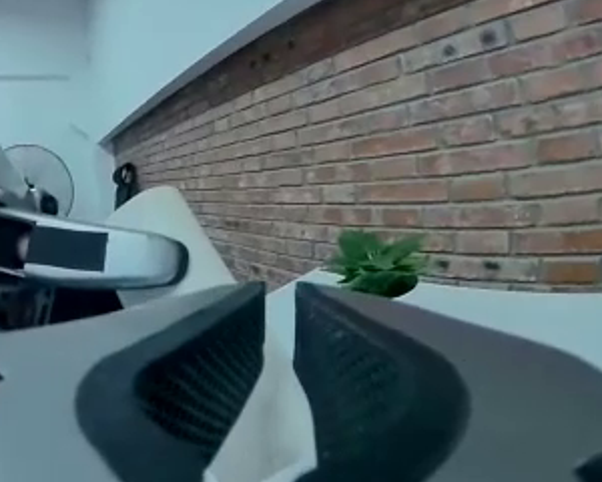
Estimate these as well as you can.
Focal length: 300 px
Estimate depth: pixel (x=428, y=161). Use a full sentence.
Looking through the camera, pixel (x=428, y=161) is about 652 millimetres away.
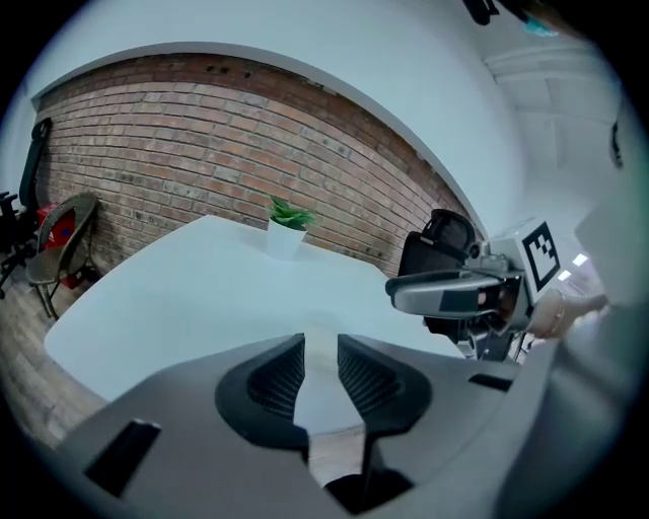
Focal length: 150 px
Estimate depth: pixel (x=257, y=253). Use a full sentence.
Looking through the camera, pixel (x=257, y=253) is about 395 millimetres away.
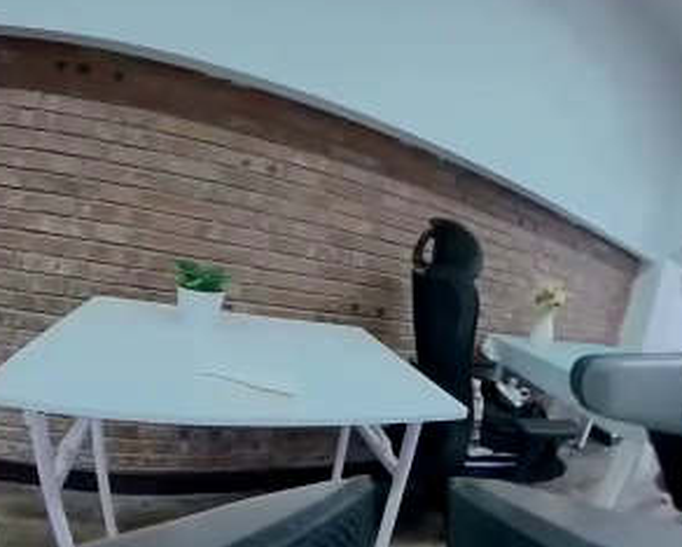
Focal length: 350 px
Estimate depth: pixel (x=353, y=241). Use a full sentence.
Looking through the camera, pixel (x=353, y=241) is about 1313 millimetres away.
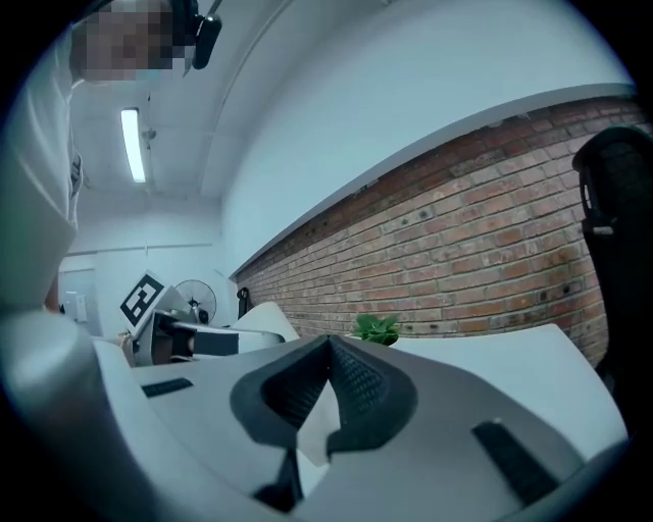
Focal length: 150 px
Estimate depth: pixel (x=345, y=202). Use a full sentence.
Looking through the camera, pixel (x=345, y=202) is about 842 millimetres away.
